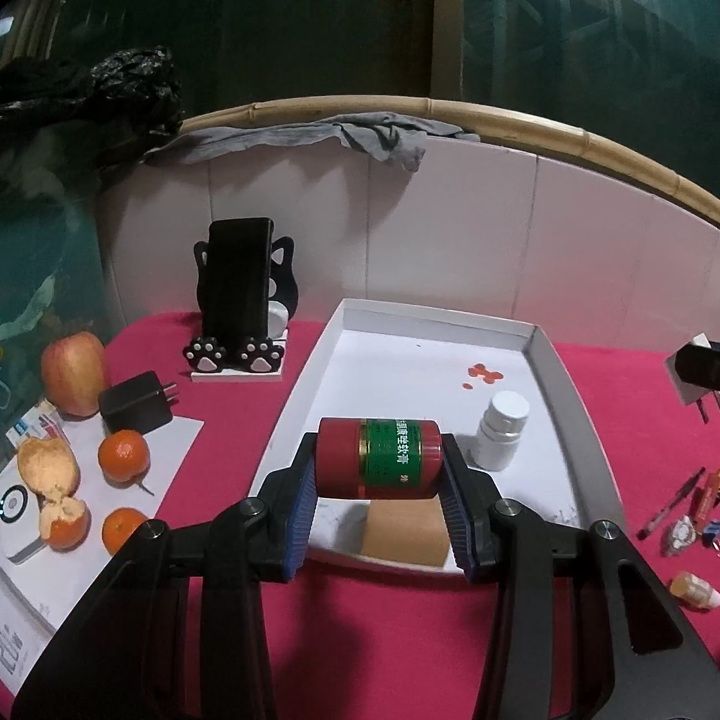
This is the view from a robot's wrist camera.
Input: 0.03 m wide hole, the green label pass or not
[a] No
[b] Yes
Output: b
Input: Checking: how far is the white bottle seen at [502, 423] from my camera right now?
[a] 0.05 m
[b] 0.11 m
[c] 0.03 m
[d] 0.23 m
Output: d
